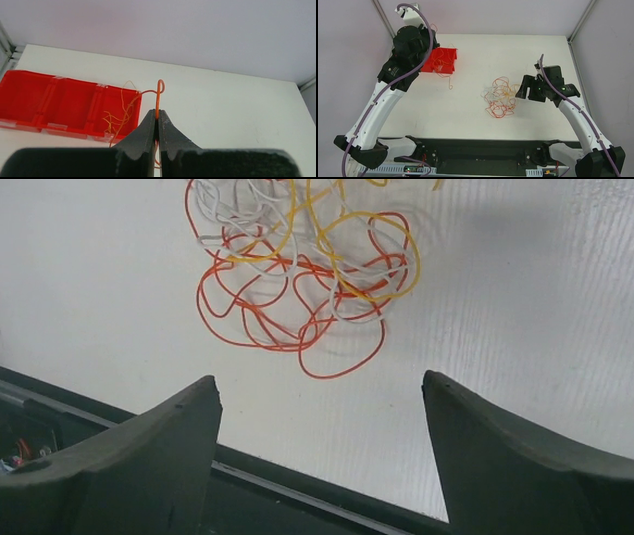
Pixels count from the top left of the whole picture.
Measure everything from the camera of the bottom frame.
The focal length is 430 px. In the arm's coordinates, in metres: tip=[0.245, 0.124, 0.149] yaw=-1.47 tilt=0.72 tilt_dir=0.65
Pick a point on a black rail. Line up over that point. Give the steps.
Black rail: pixel (303, 500)
Going straight down, the gripper lands at: (415, 302)
Error right in the picture ~ -0.088 m
Error up in the picture ~ -0.183 m
Picture right, in the arm's axes = (cos(yaw), sin(yaw)) = (cos(-1.47), sin(-1.47)) = (0.101, -0.995)
Picture up, in the arm's axes = (-sin(yaw), cos(yaw)) = (0.995, 0.101)
Move = error right * picture right + error up * picture up = -0.088 * (0.101, -0.995) + (-0.183) * (0.995, 0.101) = (-0.191, 0.069) m
Goal = tip + move = (0.245, 0.124) + (-0.191, 0.069) = (0.054, 0.193) m
Length of the move = sqrt((-0.191)**2 + 0.069**2) = 0.203 m
Lined up to begin with (within 0.02 m)? 0.203 >= 0.02, so no
